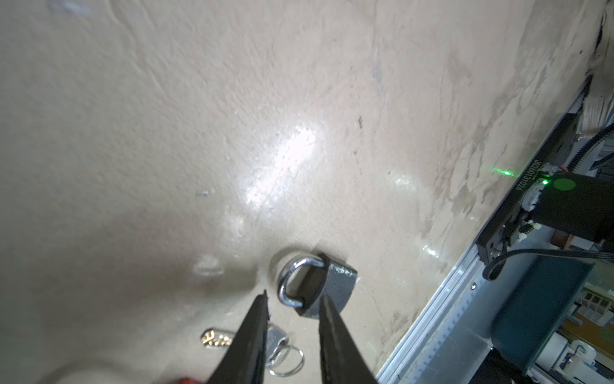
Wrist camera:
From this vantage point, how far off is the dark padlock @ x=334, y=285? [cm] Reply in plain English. Approximately 11.5 cm.
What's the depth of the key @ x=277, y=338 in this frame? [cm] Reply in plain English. Somewhere near 12.2 cm.
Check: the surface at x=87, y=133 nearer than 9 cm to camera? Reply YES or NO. YES
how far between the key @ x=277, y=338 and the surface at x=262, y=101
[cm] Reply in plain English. It comes to 11.8 cm.
